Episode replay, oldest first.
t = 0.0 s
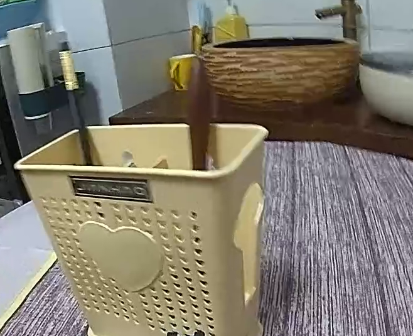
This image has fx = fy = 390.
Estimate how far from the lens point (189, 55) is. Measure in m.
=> 1.175
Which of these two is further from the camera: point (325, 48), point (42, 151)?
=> point (325, 48)
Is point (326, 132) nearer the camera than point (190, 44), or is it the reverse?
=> point (326, 132)
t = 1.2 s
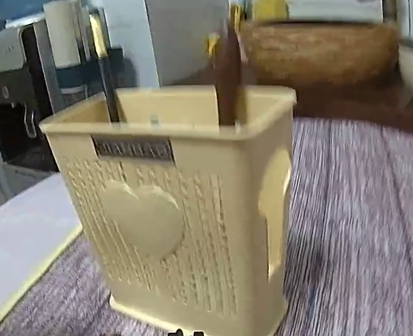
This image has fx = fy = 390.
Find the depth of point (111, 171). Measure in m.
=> 0.212
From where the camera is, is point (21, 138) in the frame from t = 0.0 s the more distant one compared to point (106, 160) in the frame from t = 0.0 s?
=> yes
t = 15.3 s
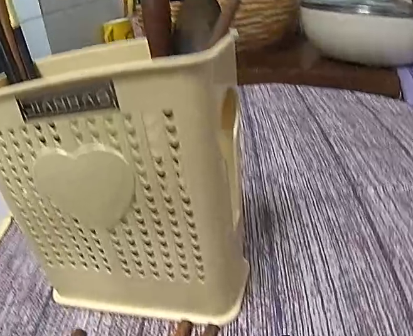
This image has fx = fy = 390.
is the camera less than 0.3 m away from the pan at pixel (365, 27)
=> no
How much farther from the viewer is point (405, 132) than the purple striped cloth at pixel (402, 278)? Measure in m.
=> 0.195
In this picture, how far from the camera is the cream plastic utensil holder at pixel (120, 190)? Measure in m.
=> 0.180
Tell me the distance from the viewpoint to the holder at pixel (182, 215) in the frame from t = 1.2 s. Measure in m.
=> 0.201
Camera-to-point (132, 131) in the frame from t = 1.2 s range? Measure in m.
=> 0.190
